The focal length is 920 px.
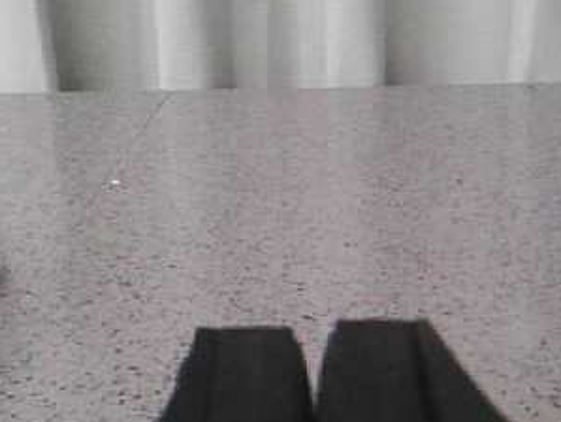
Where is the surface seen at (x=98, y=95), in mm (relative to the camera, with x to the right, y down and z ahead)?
(-141, -90, 715)

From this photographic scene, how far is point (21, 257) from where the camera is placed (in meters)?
0.440

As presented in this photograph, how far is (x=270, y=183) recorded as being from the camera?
1.702 feet

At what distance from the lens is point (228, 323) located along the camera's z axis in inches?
14.63

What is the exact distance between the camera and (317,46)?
2.387 feet

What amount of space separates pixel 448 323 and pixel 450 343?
0.050 feet

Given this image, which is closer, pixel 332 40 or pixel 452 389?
pixel 452 389

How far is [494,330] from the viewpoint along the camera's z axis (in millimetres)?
361

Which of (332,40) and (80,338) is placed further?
(332,40)

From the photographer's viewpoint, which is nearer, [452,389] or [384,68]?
[452,389]

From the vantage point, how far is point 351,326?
0.110 m

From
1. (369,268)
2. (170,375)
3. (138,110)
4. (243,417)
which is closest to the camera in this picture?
(243,417)

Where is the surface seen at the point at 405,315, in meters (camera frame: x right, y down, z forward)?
(0.050, 0.042, 0.374)

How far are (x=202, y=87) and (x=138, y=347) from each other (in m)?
0.407

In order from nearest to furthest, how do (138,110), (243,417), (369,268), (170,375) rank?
(243,417)
(170,375)
(369,268)
(138,110)

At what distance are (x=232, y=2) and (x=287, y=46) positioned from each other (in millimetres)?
56

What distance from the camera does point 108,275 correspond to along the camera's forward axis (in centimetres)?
41.7

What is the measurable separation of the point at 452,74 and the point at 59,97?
30.9 cm

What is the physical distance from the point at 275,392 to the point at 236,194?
414mm

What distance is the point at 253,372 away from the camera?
0.097 m

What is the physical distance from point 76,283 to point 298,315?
10.4 cm

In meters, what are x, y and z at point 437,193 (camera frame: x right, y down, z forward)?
(0.085, -0.010, 0.498)

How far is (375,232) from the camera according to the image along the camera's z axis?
450 millimetres
